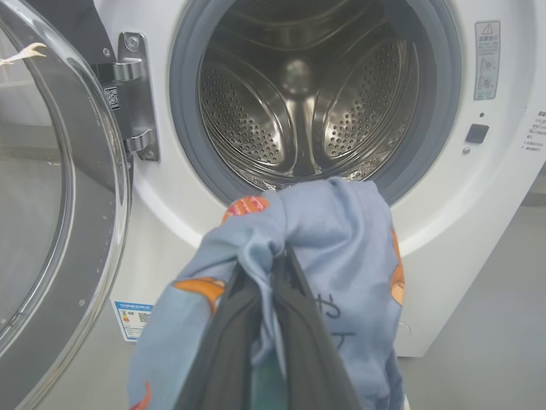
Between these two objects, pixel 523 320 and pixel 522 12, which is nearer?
pixel 522 12

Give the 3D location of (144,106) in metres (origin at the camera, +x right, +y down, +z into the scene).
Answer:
(-0.143, -0.109, 0.325)

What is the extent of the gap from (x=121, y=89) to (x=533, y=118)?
44.1cm

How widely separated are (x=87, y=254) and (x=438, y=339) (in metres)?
0.695

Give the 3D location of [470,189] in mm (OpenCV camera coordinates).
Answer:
(259, -20, 382)

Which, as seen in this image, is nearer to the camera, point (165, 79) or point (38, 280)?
point (38, 280)

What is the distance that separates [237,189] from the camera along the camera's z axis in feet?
1.332

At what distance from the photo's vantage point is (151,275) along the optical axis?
0.447 m

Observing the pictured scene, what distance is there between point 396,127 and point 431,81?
0.245ft

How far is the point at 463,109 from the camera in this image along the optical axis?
1.098 feet

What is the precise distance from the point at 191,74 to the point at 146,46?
0.168ft

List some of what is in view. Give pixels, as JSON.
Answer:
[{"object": "clothes", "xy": [336, 229]}]

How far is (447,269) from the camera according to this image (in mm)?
444

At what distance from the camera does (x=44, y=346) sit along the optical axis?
0.193 m

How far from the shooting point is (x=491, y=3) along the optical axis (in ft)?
0.894

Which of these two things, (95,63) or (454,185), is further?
(454,185)

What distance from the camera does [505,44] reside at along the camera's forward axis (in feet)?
0.961

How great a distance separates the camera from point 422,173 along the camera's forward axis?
1.243 feet
